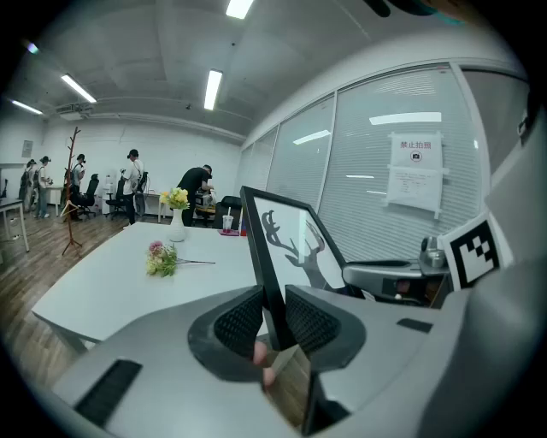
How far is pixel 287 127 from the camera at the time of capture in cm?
174.7

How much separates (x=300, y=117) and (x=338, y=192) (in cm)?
129.5

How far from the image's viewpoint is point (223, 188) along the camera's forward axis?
4215 mm

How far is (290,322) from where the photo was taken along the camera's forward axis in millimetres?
95

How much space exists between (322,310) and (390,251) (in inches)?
35.02

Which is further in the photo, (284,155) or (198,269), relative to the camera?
(284,155)

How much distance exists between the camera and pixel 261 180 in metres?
2.345

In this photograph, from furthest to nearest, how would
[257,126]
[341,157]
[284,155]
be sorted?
1. [257,126]
2. [284,155]
3. [341,157]

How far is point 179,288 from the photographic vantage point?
14.37 inches

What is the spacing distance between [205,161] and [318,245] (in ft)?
15.479

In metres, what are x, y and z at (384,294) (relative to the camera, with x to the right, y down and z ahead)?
(0.130, 0.088, 0.111)

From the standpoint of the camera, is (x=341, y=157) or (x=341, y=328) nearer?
(x=341, y=328)

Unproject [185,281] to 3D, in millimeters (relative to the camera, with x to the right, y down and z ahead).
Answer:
(-339, 237, 409)

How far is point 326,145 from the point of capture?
43.59 inches

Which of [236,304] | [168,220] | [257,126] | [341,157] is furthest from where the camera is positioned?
[168,220]

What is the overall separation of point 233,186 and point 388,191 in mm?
4407

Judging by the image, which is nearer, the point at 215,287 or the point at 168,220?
the point at 215,287

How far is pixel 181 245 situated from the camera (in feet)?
2.219

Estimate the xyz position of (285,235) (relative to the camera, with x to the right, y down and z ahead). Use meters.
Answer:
(0.015, 0.019, 0.155)

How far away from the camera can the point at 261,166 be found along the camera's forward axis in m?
2.468

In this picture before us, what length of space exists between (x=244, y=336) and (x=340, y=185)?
3.699 ft

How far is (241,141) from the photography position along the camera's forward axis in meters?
3.994

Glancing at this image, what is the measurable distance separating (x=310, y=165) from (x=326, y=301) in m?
1.412
